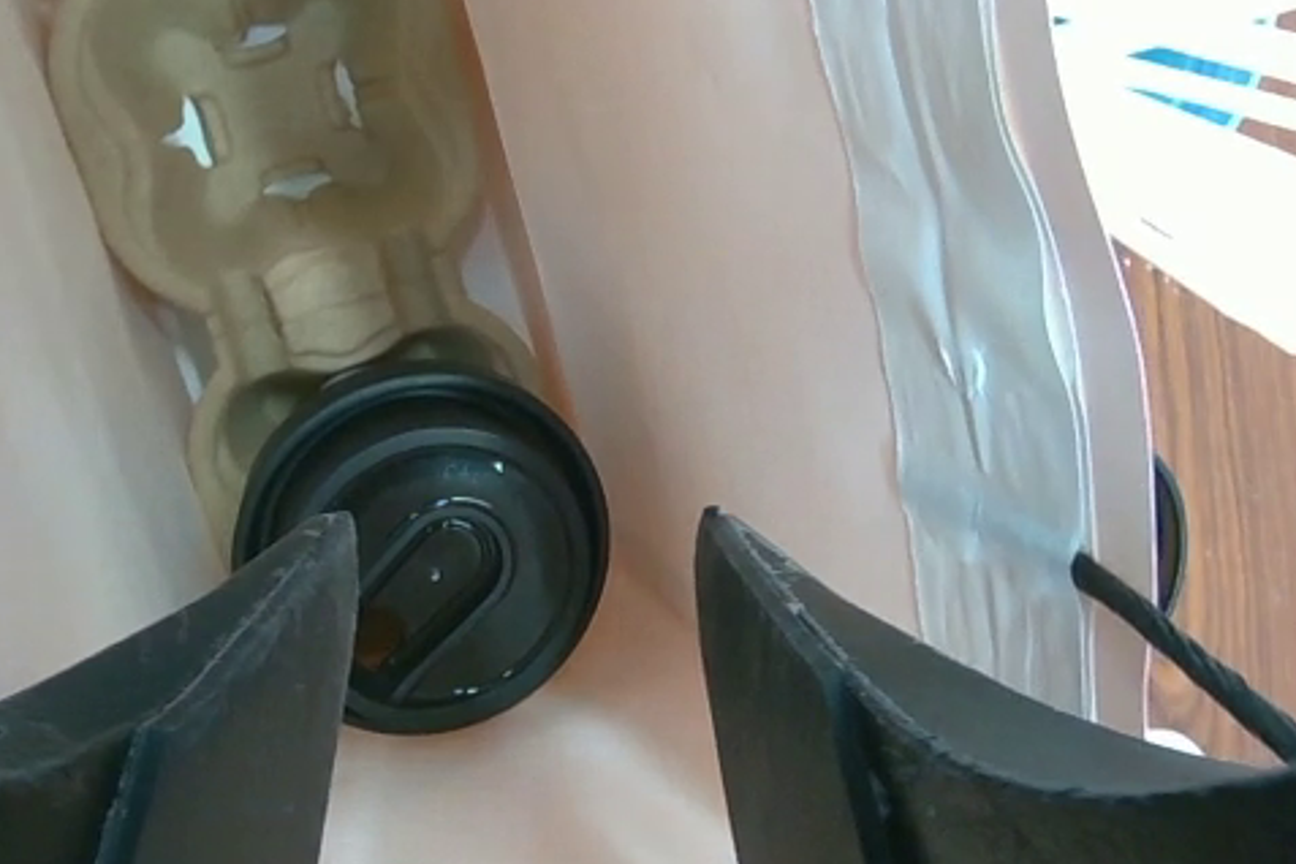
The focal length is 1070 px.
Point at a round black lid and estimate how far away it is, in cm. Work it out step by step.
Position in the image: (465, 482)
Endpoints: (324, 390), (540, 683)
Apparent size = √((540 - 324)² + (683 - 390)²) = 364 px
Physical size ≈ 8.4 cm
Distance = focal length × physical size / apparent size = 1070 × 8.4 / 364 = 24.7 cm
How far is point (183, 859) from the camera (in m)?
0.076
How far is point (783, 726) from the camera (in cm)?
9.6
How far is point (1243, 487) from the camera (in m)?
0.526
